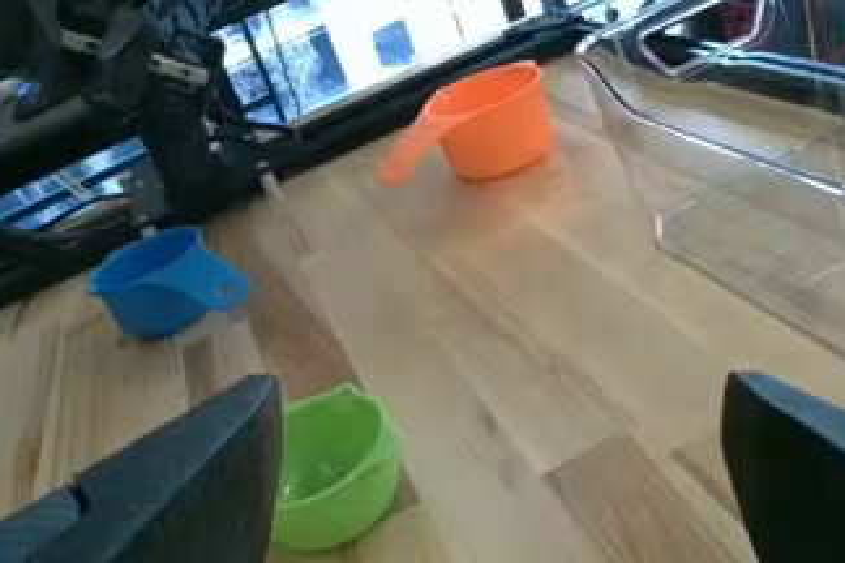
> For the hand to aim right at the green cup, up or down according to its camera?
Down
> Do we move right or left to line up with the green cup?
Left
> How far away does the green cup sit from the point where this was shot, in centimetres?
36.0 cm
